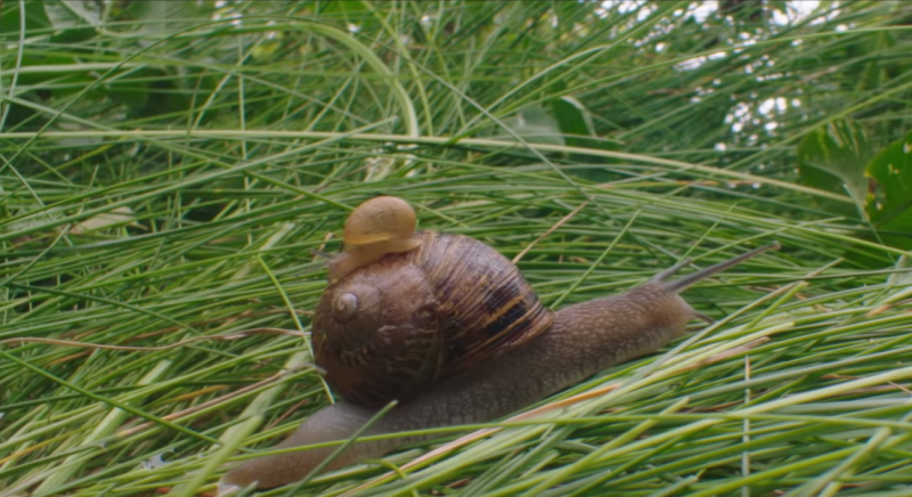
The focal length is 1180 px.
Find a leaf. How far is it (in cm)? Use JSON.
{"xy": [836, 160], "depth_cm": 21.9}
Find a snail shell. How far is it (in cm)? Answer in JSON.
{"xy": [421, 318], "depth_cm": 16.0}
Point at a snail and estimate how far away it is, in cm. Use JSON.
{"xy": [453, 339], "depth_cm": 16.2}
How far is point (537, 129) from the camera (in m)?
0.243
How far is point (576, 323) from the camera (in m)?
0.170
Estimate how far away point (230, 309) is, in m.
0.187
